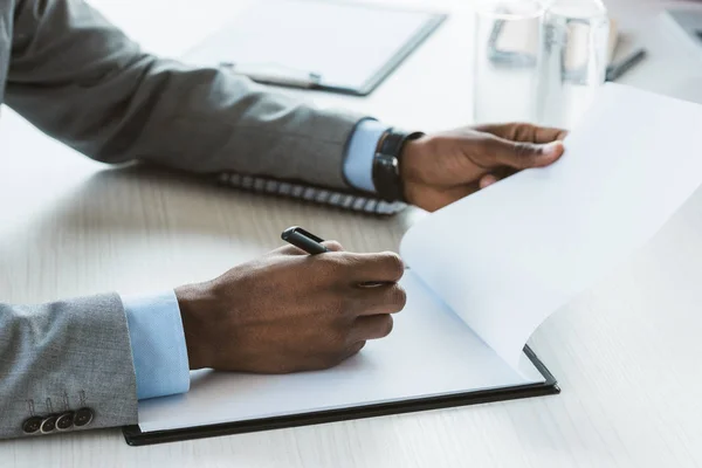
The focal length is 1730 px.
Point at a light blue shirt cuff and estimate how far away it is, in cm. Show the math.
Pixel: (157, 344)
Edges: (149, 296), (165, 394)
Size in pixels = √((165 - 149)² + (394 - 296)²) = 99 px
Actual size ≈ 7.0 cm
Depth = focal length · actual size / size in pixels = 1730 · 7.0 / 99 = 122.3 cm
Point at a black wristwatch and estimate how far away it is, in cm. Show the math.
Pixel: (391, 164)
Edges: (385, 200), (396, 130)
Size in pixels = √((396 - 385)² + (200 - 130)²) = 71 px
Actual size ≈ 6.1 cm
Depth = focal length · actual size / size in pixels = 1730 · 6.1 / 71 = 148.6 cm
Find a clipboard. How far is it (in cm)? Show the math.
Pixel: (355, 412)
Edges: (126, 440), (555, 384)
Size in pixels = √((555 - 126)² + (440 - 384)²) = 433 px
Actual size ≈ 29.6 cm
Depth = focal length · actual size / size in pixels = 1730 · 29.6 / 433 = 118.3 cm
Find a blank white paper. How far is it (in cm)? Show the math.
Pixel: (353, 382)
Edges: (139, 417), (529, 364)
Size in pixels = √((529 - 139)² + (417 - 364)²) = 394 px
Actual size ≈ 27.8 cm
Depth = focal length · actual size / size in pixels = 1730 · 27.8 / 394 = 122.1 cm
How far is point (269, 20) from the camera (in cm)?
192.6
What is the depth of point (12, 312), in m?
1.217
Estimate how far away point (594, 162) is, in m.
1.296
